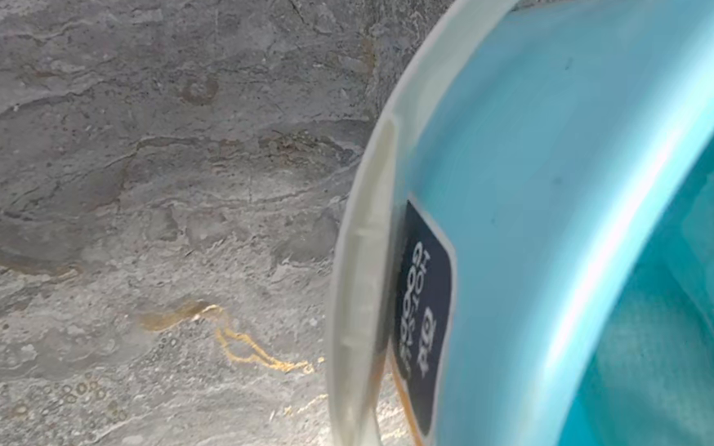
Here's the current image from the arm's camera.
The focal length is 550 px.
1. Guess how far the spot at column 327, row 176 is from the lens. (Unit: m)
That's 0.254m.
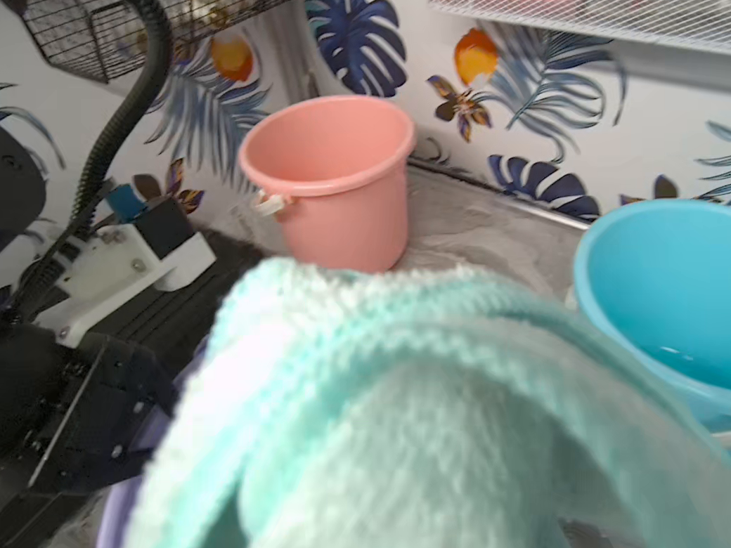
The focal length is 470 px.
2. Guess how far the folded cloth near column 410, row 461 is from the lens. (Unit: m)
That's 0.056m.
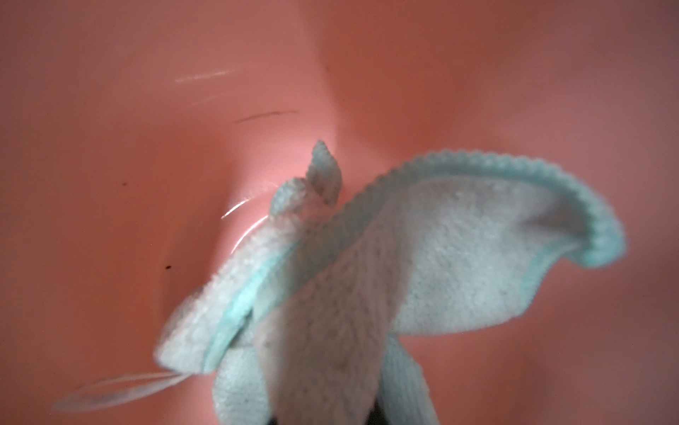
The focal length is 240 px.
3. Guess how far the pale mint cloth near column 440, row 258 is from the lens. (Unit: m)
That's 0.074m.
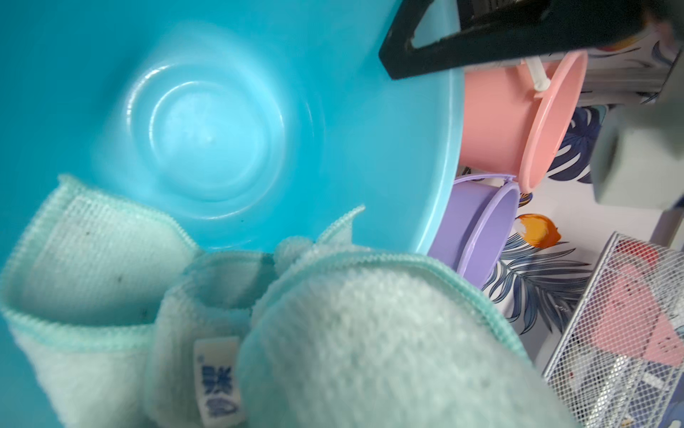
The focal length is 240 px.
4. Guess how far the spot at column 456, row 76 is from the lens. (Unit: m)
That's 0.126m.
